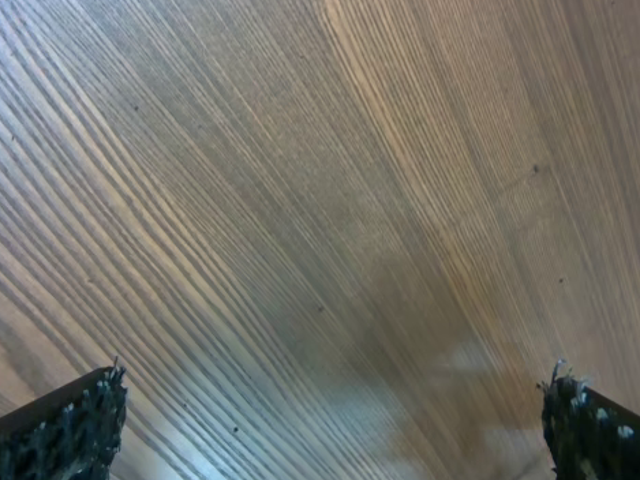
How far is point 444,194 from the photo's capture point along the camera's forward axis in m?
0.291

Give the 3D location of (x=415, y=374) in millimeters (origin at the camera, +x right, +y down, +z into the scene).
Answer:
(75, 105, 341)

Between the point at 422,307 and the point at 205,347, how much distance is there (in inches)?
6.02

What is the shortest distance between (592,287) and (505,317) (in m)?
0.084

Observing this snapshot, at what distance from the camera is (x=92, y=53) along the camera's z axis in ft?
0.717

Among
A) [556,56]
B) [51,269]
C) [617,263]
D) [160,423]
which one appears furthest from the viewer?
[617,263]

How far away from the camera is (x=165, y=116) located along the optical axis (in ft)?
0.774

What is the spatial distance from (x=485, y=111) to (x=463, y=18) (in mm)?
57

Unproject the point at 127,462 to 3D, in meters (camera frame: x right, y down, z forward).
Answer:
(-0.131, 0.152, 0.306)

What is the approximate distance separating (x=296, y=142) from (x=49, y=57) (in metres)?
0.127

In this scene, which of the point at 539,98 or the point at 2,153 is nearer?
the point at 2,153

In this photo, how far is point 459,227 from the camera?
303 millimetres

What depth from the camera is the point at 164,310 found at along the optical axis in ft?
0.897

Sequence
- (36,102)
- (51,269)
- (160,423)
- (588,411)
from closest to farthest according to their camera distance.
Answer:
(588,411), (36,102), (51,269), (160,423)

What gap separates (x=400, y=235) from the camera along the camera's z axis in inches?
11.58

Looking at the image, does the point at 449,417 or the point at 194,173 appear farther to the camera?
the point at 449,417

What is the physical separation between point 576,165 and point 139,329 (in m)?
0.316

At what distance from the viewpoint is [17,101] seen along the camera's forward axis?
21.8 centimetres

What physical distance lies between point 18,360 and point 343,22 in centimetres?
26.7

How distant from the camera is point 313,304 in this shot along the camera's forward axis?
297mm

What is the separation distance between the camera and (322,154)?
0.862 feet

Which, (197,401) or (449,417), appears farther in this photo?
(449,417)

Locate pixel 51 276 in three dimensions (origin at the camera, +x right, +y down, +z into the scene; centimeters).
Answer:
(-14.8, 2.0, 25.1)
